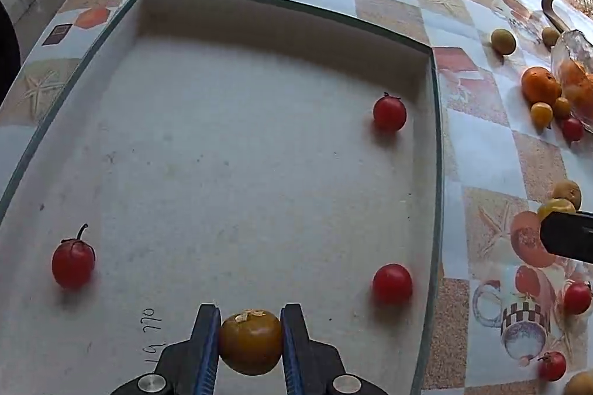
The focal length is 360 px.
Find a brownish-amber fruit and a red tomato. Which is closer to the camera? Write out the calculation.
Brownish-amber fruit: pixel (252, 335), depth: about 11.0 cm
Red tomato: pixel (73, 259), depth: about 15.4 cm
Compare the depths: 11.0 < 15.4
Closer to the camera: brownish-amber fruit
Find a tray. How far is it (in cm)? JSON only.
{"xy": [213, 145], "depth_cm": 20.0}
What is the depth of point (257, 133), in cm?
20.5
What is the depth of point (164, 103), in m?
0.209
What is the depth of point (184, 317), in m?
0.166
